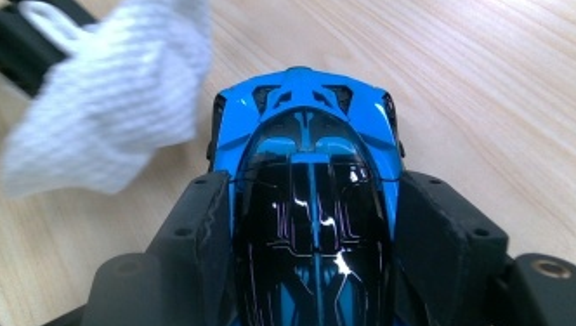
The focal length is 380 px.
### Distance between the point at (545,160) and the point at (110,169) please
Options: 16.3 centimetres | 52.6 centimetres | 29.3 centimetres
16.3 centimetres

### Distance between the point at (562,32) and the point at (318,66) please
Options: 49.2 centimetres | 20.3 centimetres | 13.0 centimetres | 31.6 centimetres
13.0 centimetres

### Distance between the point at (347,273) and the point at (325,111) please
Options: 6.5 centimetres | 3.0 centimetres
6.5 centimetres

